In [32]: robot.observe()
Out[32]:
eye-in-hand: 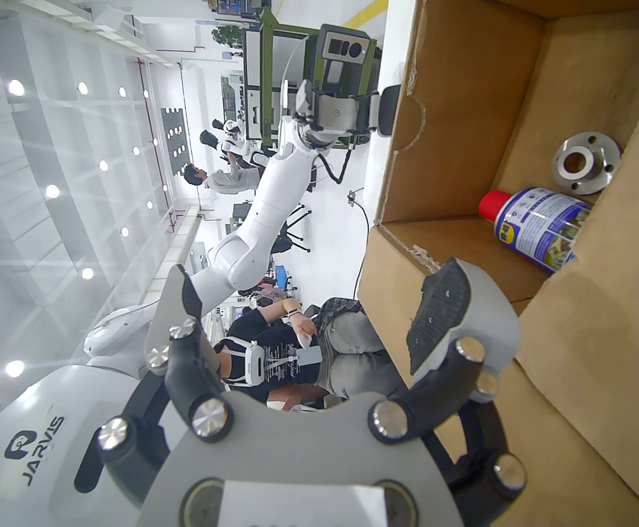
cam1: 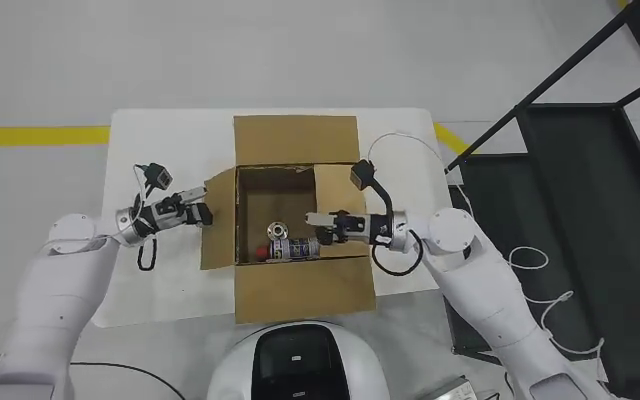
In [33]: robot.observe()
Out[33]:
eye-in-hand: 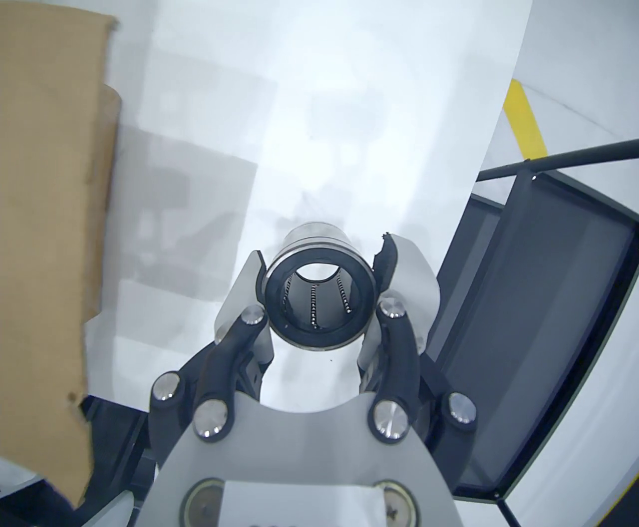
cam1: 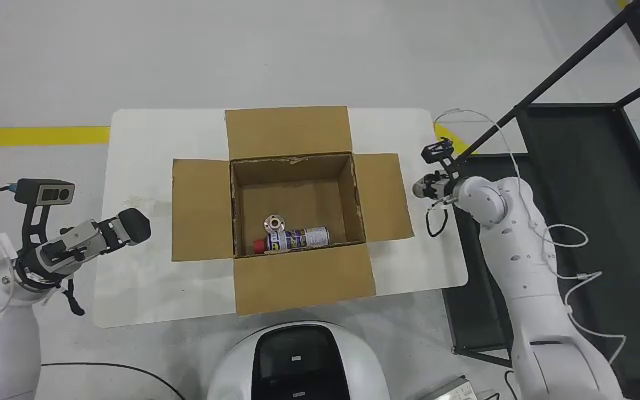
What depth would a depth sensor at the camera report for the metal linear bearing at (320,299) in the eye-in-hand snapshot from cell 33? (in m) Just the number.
0.13
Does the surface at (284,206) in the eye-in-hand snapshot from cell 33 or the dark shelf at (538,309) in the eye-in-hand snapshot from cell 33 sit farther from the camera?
dark shelf at (538,309) in the eye-in-hand snapshot from cell 33
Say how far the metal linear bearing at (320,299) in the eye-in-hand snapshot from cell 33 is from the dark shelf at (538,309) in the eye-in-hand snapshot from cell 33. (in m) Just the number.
0.61
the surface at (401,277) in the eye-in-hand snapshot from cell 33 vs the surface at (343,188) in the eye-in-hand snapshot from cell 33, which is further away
surface at (343,188) in the eye-in-hand snapshot from cell 33
